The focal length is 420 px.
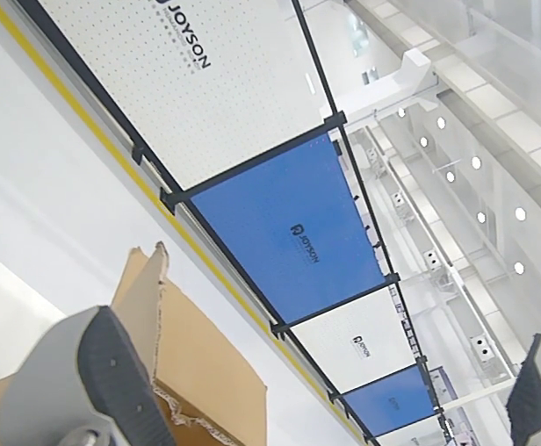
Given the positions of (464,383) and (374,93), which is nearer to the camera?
(464,383)

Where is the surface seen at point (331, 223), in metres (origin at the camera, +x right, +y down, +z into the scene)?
(0.426, 0.001, 2.951)

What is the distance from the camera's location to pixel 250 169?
266.6 cm

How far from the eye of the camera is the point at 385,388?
4147mm

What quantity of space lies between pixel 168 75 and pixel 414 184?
6.973 meters

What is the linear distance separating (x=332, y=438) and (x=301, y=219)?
7.273ft

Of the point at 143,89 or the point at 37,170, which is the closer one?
the point at 37,170

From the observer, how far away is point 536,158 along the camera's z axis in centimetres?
621.5

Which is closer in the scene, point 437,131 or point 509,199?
point 509,199

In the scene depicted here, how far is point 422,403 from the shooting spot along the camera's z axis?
14.337 feet

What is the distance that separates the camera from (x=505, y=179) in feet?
23.146

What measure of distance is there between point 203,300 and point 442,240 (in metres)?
6.398

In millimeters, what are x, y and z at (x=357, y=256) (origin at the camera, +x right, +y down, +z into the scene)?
(654, 246, 3155)

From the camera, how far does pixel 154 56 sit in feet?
7.487

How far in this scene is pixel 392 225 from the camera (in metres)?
7.927

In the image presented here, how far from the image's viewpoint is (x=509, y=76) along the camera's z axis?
707.5 centimetres

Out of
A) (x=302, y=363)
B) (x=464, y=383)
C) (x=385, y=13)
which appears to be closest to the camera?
(x=302, y=363)

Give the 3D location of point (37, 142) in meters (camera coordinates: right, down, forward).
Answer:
(-0.912, -0.305, 1.854)

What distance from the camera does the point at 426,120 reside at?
8804 millimetres

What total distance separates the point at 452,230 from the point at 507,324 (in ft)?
6.881

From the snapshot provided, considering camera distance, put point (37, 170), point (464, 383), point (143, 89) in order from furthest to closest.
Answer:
point (464, 383), point (143, 89), point (37, 170)

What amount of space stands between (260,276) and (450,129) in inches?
262.78

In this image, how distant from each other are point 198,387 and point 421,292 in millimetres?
7418
